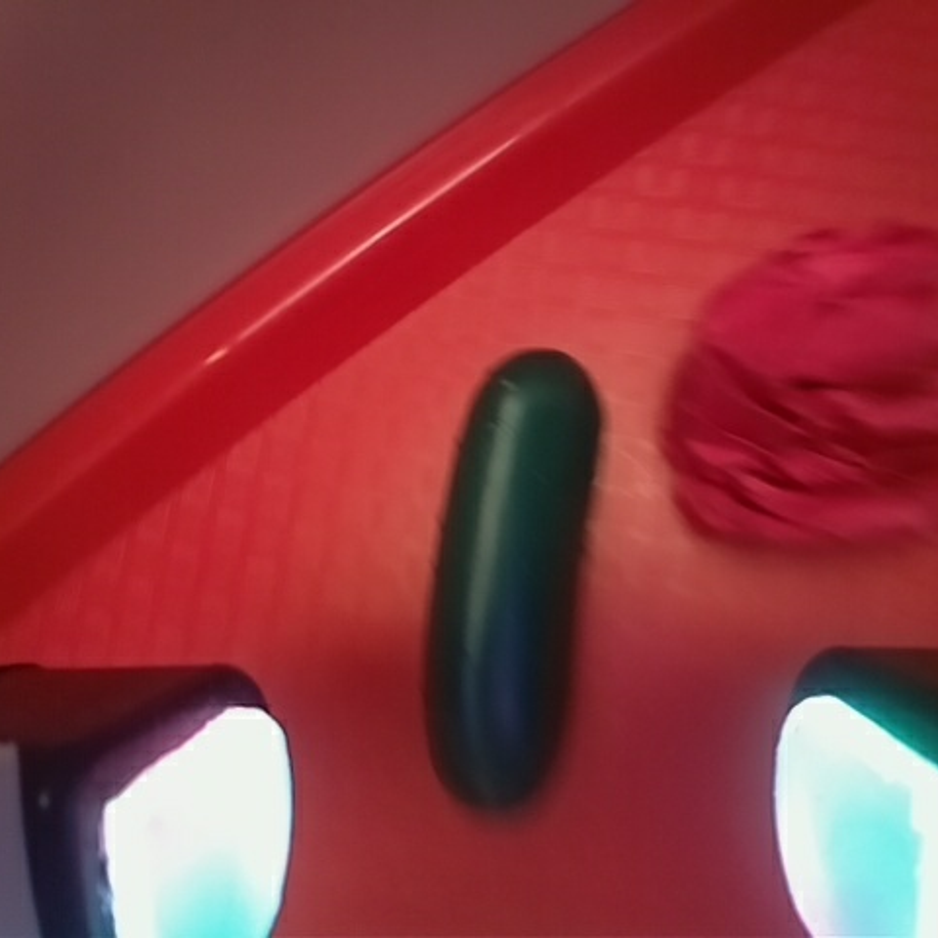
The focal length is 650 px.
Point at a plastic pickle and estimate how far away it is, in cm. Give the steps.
Location: (511, 585)
Edges: (481, 805), (536, 351)
Span in the image = √((536 − 481)² + (805 − 351)²) = 457 px
Actual span ≈ 8.2 cm
Distance from the camera = focal length × actual span ÷ span in the image = 650 × 8.2 ÷ 457 = 11.7 cm
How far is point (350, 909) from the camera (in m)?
0.120
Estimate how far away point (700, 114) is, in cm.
12.8
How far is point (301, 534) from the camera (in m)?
0.126
